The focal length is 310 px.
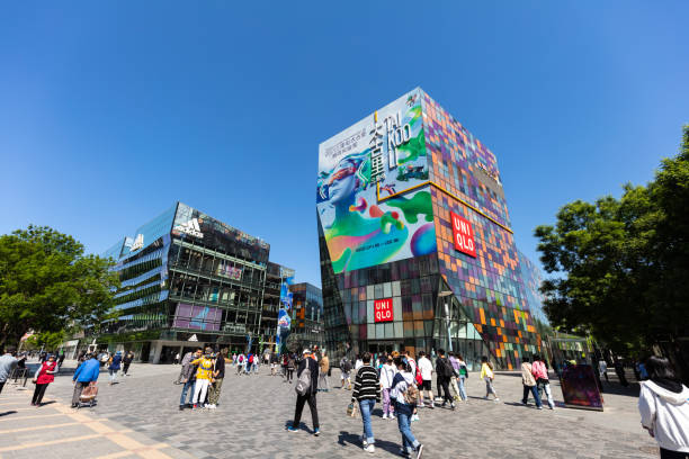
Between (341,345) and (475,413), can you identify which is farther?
(341,345)

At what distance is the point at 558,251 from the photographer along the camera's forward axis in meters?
26.3

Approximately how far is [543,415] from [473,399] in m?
3.93

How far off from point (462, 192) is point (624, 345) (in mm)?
35359

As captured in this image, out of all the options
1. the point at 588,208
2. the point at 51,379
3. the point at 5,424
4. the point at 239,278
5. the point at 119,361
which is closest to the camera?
the point at 5,424

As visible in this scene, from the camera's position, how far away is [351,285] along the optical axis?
4312 cm

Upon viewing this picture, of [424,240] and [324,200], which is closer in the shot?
[424,240]

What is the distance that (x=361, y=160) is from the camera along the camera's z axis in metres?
48.2

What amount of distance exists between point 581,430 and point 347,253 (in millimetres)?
36965

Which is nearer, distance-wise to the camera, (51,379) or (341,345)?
(51,379)

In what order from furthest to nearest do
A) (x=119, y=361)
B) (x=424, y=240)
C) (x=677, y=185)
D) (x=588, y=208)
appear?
(x=424, y=240) > (x=588, y=208) > (x=119, y=361) > (x=677, y=185)

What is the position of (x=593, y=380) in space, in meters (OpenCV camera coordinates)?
(10.00, 6.07, 12.24)

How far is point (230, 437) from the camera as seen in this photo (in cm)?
725

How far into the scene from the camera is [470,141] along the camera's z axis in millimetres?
54594

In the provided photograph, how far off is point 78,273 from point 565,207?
44.7 metres

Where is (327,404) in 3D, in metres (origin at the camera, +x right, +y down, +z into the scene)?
(-0.73, 7.33, 12.78)

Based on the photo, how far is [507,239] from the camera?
5400cm

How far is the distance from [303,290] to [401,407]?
72.4 m

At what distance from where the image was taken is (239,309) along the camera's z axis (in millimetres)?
57500

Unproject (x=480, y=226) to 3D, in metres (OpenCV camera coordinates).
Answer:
(20.88, -0.43, 46.97)

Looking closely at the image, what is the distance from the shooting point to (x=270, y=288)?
6875 centimetres

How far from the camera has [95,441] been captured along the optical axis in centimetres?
647

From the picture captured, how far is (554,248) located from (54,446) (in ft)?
104
